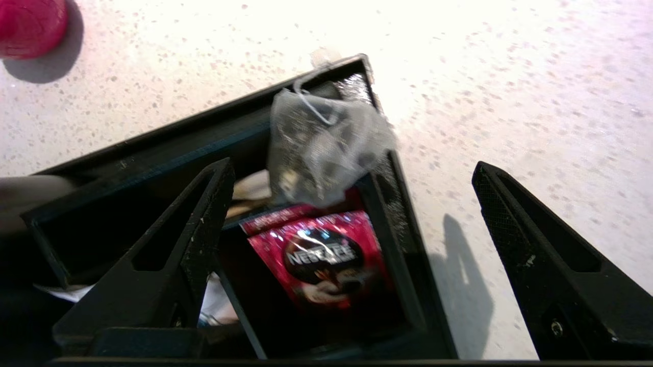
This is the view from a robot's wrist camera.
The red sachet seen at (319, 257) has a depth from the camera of 16.2 cm.
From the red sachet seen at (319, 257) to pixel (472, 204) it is 11.2 cm.
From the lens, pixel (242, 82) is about 23.0 cm away.
